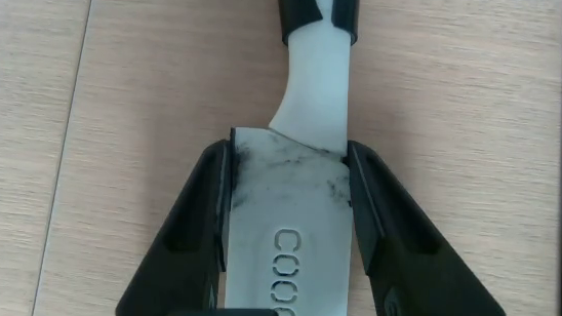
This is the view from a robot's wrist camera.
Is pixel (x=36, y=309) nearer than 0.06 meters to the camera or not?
no
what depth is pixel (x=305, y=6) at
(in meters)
~0.131 meters
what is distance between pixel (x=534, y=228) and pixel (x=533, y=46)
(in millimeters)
~85 millimeters
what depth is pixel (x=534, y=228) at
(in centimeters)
~15.2 centimeters
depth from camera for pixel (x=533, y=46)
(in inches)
~6.4 inches
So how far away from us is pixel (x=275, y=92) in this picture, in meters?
~0.152 meters
